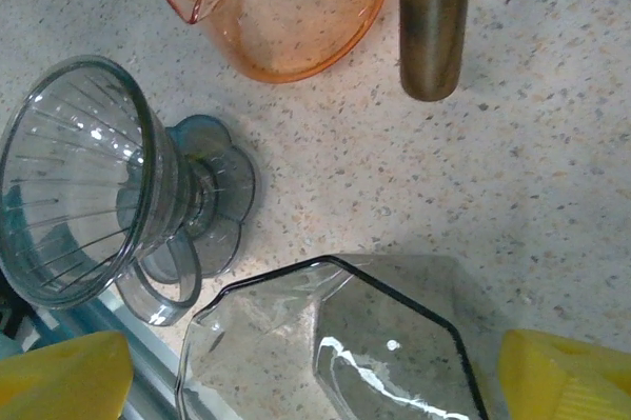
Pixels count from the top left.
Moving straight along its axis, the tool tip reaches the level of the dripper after 12.2 cm.
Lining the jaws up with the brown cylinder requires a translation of 3.6 cm to the right and 6.7 cm up.
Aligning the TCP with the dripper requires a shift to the left.
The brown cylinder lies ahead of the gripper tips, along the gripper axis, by 7.0 cm.
